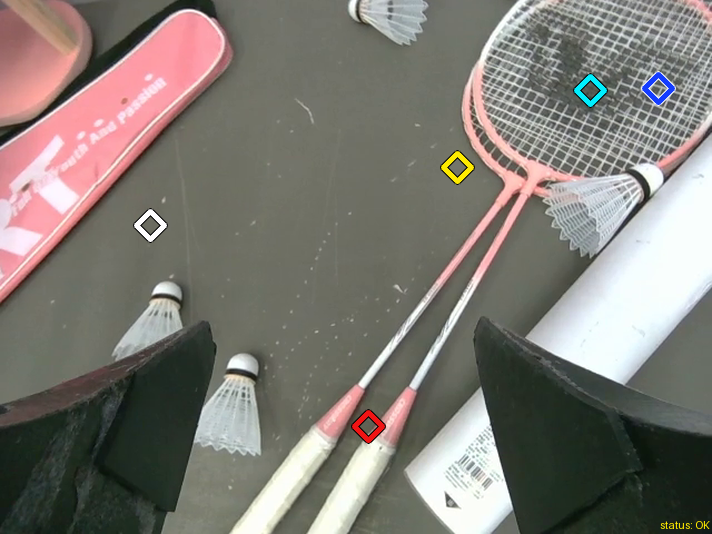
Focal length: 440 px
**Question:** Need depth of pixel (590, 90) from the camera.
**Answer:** 37.7 cm

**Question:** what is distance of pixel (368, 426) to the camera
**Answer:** 34.9 cm

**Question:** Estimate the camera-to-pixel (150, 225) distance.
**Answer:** 45.9 cm

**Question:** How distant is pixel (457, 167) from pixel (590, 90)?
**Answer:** 13.0 cm

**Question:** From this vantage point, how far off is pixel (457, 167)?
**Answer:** 40.0 cm

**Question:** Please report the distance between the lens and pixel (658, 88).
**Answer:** 36.6 cm

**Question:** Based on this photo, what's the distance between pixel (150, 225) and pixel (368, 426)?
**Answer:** 30.6 cm

